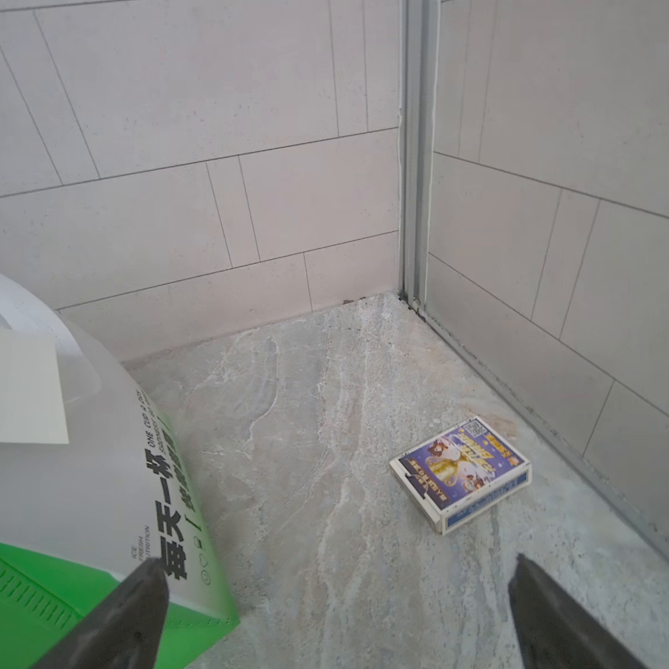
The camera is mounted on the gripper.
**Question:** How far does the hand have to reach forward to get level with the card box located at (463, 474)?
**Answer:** Roughly 168 mm.

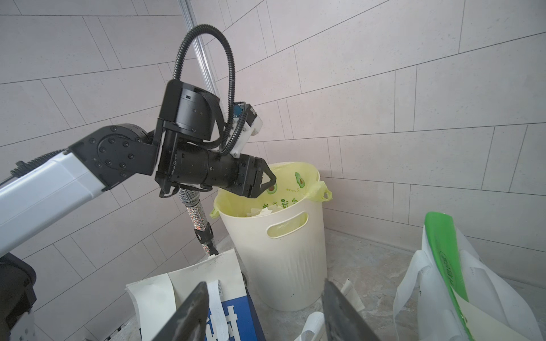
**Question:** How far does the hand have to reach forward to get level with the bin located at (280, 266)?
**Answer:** Roughly 237 mm.

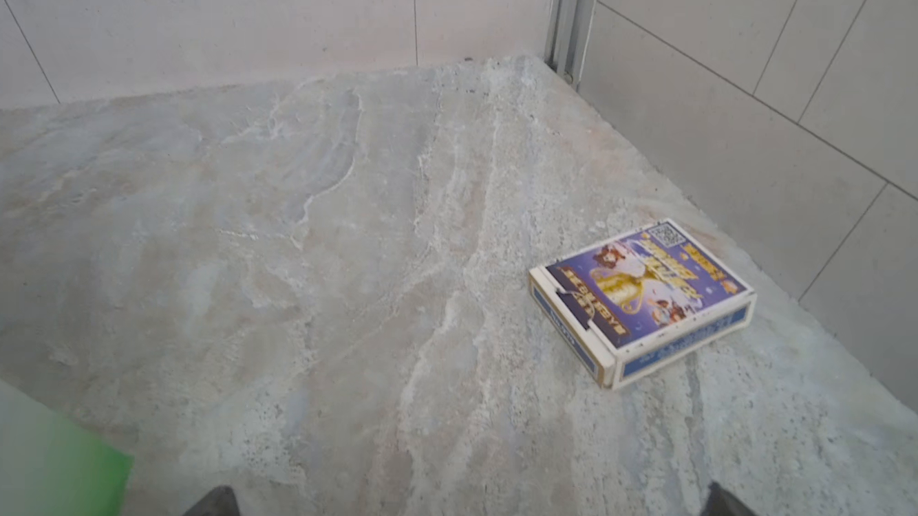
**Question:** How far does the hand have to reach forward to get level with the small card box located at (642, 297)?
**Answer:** Roughly 123 mm.

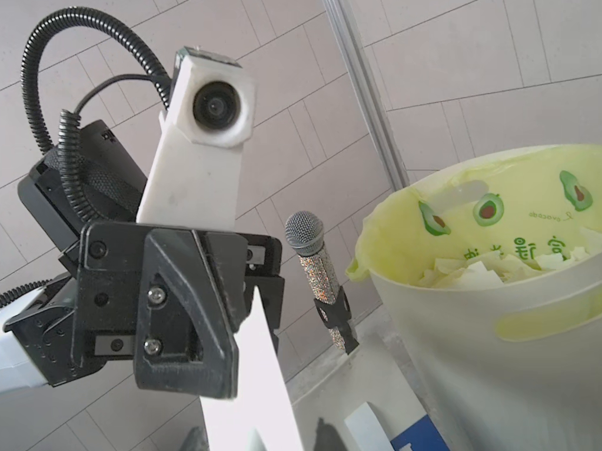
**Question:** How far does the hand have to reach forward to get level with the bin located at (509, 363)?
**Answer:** Roughly 193 mm.

